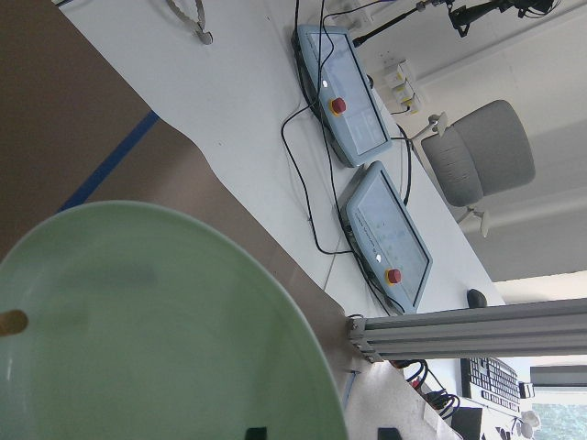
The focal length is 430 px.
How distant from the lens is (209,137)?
607mm

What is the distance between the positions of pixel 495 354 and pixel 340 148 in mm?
487

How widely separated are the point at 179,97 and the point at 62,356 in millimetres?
446

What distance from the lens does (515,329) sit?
0.440m

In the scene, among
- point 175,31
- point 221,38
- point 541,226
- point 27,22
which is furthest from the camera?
point 541,226

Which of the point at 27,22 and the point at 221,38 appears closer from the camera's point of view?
the point at 27,22

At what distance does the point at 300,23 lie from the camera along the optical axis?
0.853 meters

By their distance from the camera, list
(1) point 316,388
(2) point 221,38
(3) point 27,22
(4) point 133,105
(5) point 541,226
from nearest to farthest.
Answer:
(1) point 316,388 < (3) point 27,22 < (4) point 133,105 < (2) point 221,38 < (5) point 541,226

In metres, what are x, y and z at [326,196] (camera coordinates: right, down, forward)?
(0.062, -0.049, 0.801)

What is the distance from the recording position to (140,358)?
0.192 metres

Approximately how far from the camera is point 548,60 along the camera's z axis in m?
2.013

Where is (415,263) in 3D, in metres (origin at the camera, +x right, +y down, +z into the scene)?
(0.272, 0.092, 0.954)

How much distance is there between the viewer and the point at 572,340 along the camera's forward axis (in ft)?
1.381

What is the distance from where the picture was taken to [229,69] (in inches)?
26.43

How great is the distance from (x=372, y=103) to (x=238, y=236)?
24.67 inches

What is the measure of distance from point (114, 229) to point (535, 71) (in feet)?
7.819

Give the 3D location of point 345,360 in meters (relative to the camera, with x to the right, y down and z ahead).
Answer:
(0.066, 0.179, 0.552)

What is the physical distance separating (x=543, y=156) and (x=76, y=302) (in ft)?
8.821

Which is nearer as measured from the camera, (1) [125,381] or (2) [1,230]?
(1) [125,381]

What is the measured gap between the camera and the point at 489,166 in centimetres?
201.0

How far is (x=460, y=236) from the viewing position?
1.318m

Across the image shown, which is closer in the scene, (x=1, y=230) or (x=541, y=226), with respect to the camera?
(x=1, y=230)

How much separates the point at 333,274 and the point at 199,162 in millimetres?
399
